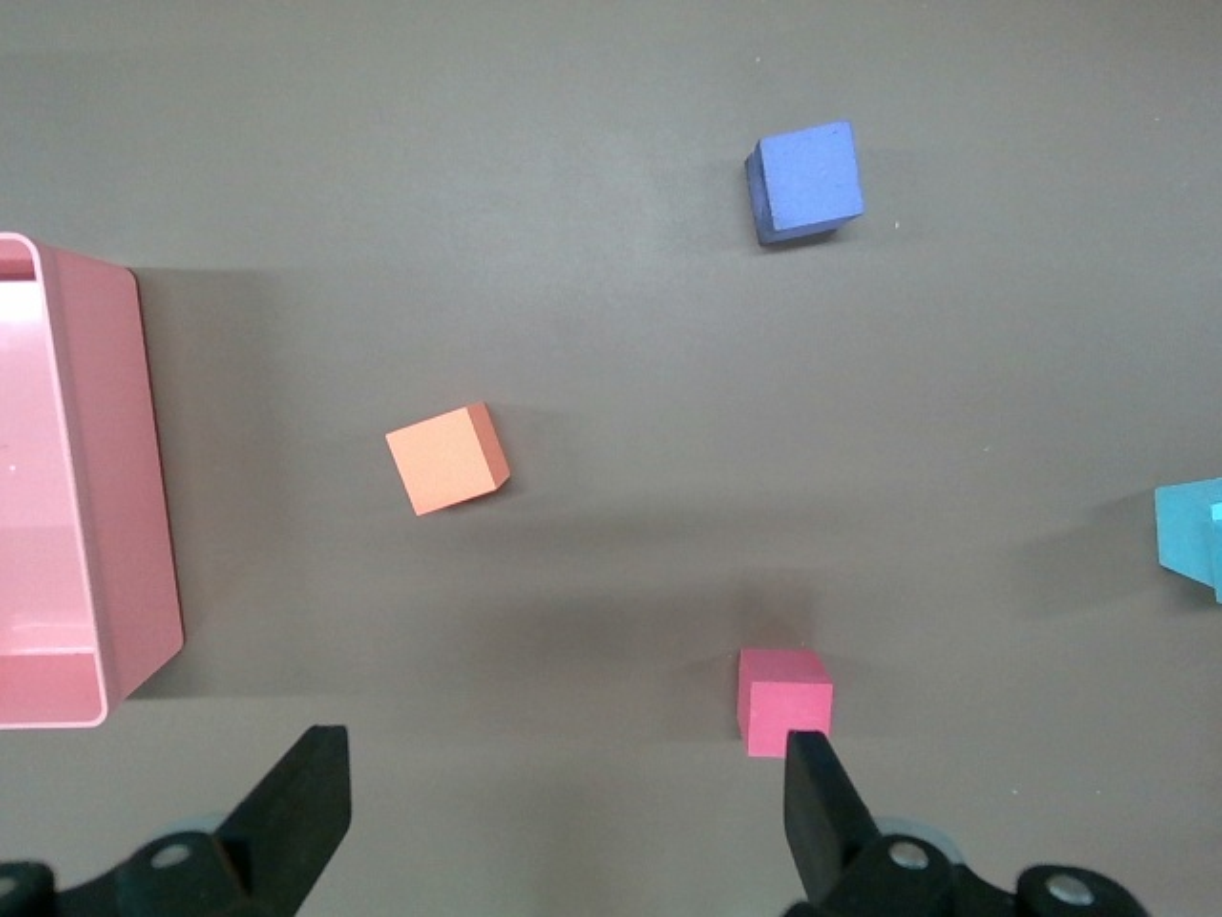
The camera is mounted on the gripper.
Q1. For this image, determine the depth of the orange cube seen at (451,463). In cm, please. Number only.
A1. 50.3

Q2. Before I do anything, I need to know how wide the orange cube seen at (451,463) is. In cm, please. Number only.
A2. 7.3

